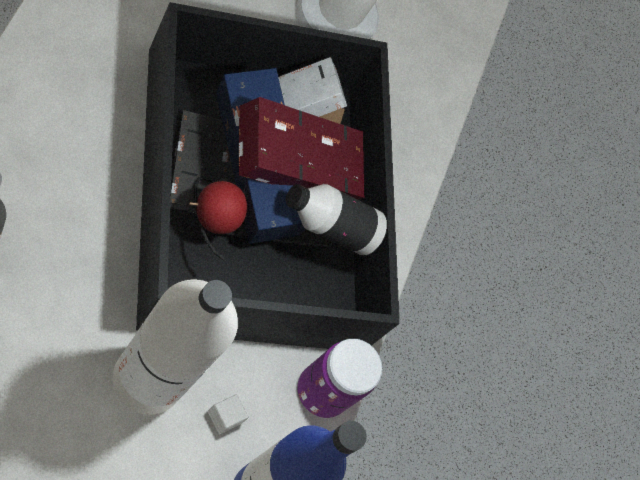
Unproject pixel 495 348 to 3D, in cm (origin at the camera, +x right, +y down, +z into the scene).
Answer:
(35.4, 21.9, 243.6)

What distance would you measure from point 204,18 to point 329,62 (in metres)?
0.17

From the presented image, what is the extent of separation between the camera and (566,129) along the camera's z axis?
106.90 inches

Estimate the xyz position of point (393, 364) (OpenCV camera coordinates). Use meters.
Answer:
(0.143, 0.242, 2.343)

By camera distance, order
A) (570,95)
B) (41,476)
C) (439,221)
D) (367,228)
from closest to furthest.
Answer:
(41,476) < (367,228) < (439,221) < (570,95)

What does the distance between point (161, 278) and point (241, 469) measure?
255 mm

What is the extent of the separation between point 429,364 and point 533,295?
11.86 inches

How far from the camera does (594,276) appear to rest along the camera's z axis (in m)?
2.59

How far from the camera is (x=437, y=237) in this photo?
2.49 metres

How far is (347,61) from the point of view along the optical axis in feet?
5.42

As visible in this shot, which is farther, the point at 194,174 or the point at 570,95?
the point at 570,95

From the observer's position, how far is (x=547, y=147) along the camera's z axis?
267.7 cm

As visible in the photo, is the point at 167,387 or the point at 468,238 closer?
the point at 167,387

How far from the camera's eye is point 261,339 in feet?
4.99

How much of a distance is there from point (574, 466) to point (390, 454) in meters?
0.40

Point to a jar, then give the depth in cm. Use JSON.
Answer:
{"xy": [339, 378], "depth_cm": 142.0}

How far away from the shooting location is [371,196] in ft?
5.21

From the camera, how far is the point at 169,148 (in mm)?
1454
